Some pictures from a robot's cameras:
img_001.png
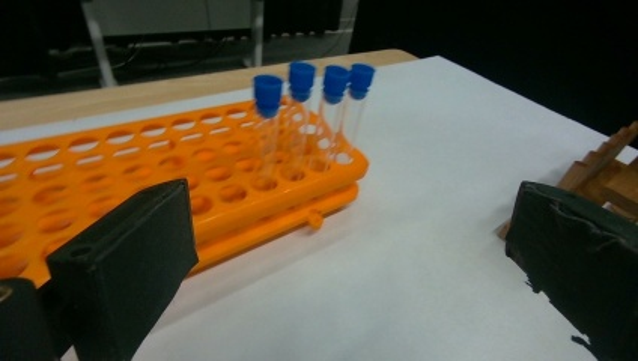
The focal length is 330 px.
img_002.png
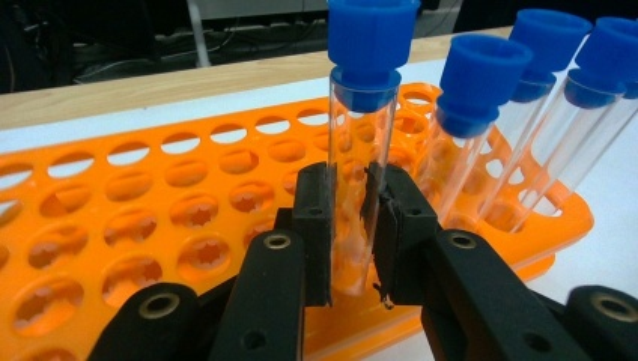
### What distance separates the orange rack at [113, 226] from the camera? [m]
0.119

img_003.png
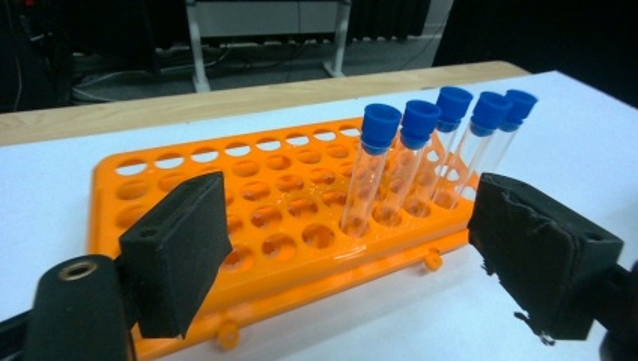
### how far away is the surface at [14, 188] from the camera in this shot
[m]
0.242

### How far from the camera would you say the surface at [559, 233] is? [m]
0.064

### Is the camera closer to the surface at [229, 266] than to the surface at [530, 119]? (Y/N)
Y.

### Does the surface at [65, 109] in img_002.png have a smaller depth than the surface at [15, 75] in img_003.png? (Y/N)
Y.

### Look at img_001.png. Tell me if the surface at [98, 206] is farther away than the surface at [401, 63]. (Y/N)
N.

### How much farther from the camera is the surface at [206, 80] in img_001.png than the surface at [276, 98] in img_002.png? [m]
0.186

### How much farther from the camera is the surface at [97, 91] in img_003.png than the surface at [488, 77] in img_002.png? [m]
1.490

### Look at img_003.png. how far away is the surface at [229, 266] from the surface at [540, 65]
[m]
1.233

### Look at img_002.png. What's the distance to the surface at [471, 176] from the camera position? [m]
0.107

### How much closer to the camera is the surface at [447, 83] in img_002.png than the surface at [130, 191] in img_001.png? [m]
0.126

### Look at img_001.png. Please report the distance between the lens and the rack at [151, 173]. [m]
0.211

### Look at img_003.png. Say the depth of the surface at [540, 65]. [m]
1.044

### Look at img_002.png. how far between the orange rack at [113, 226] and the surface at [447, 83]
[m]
0.120

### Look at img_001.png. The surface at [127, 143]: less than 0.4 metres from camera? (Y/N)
Y.

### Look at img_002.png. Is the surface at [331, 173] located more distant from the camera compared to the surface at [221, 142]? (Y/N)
N.

